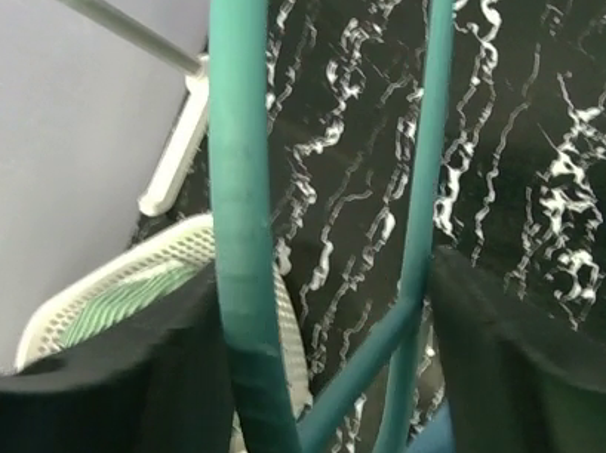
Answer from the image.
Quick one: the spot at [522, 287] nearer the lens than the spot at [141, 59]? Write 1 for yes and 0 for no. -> 1
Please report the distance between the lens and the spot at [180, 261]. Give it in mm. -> around 658 mm
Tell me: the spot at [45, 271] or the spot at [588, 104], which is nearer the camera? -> the spot at [588, 104]
